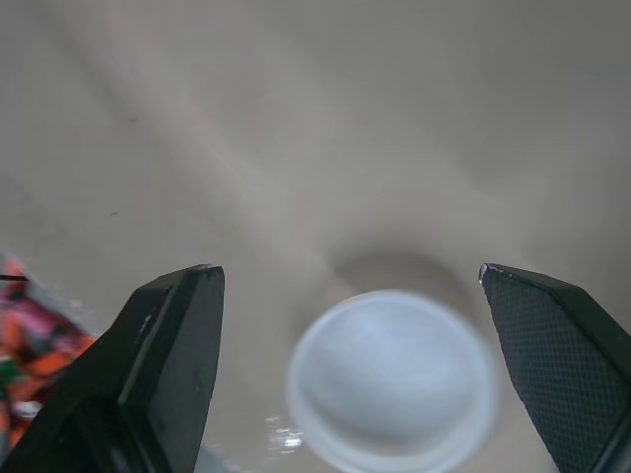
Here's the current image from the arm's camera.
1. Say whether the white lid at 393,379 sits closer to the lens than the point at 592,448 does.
no
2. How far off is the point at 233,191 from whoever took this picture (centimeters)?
14.7 cm
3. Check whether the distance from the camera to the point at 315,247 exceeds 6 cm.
yes
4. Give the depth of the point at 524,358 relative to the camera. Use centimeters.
8.2 cm
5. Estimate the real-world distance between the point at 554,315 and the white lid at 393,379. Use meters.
0.072 m
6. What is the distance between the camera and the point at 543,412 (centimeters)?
7.5 cm
